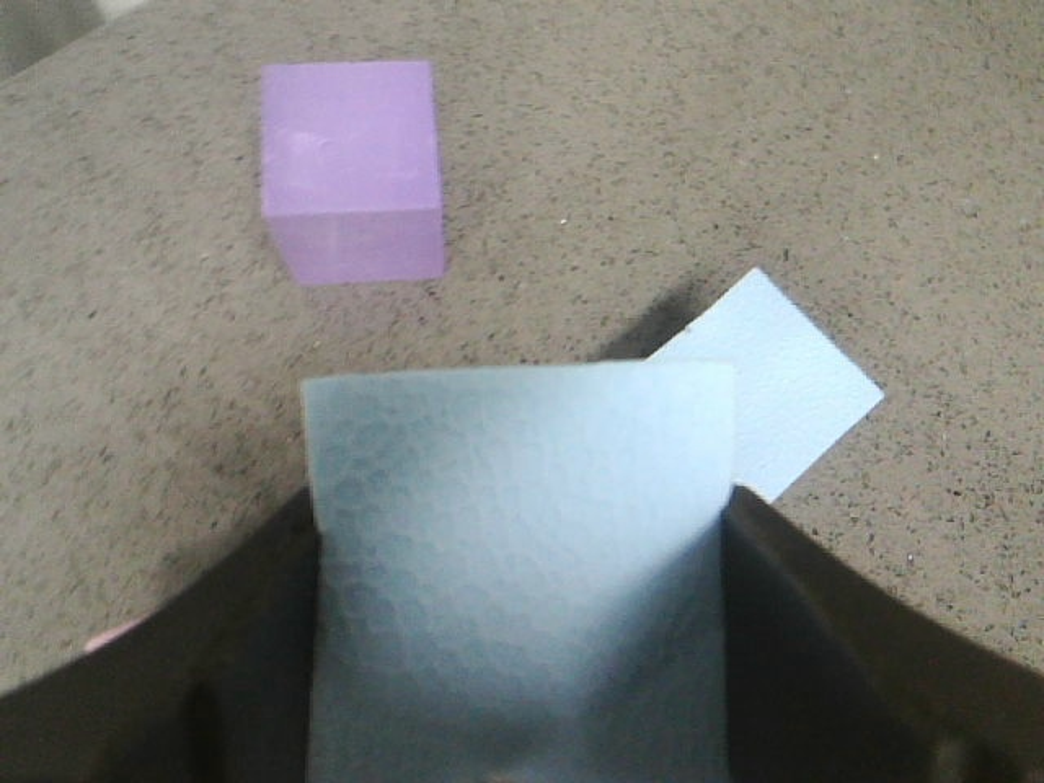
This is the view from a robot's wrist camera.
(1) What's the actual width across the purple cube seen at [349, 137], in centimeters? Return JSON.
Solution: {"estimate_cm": 6}
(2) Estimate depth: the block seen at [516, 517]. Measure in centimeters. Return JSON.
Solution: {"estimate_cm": 10}
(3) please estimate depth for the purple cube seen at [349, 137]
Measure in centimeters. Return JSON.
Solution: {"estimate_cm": 28}
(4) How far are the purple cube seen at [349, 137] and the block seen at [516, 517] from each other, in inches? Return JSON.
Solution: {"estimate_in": 8}
